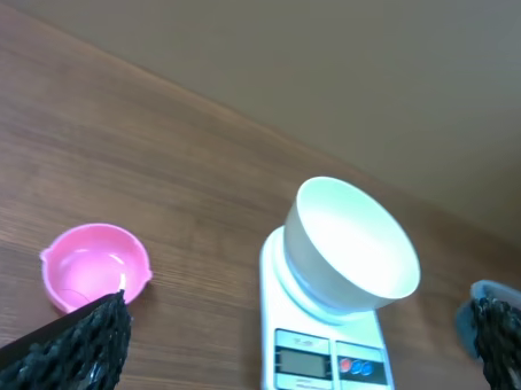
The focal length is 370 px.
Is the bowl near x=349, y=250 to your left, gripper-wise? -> no
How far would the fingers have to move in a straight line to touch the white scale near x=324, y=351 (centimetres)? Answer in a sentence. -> The white scale near x=324, y=351 sits 30.8 cm from the gripper's fingertips.
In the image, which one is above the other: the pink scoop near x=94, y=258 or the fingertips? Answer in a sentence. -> The pink scoop near x=94, y=258 appears above the fingertips in the image.
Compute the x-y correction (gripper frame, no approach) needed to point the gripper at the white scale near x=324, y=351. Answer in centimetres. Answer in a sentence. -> Aligning the claw with the white scale near x=324, y=351 in the tool frame takes 1.4 cm to the right and 24.2 cm down.
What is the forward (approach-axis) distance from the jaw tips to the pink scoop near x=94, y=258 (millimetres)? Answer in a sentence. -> Along the gripper's pointing direction, the pink scoop near x=94, y=258 lies ahead of the fingertips by 182 mm.
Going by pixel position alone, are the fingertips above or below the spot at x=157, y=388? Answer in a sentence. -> In the image, the fingertips are above the spot at x=157, y=388.
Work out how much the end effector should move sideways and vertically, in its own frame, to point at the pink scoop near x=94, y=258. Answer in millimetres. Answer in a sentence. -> To line the gripper up with the pink scoop near x=94, y=258 in its own frame, it should move 182 mm to the left and 122 mm down.
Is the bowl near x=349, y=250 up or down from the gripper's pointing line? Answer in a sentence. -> To aim directly at the bowl near x=349, y=250, the end effector must shift, in its own frame, down.
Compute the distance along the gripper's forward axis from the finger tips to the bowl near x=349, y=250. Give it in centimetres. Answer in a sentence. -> Ignoring sideways offset, the bowl near x=349, y=250 is ahead of the fingertips along the tool axis by 32.4 cm.
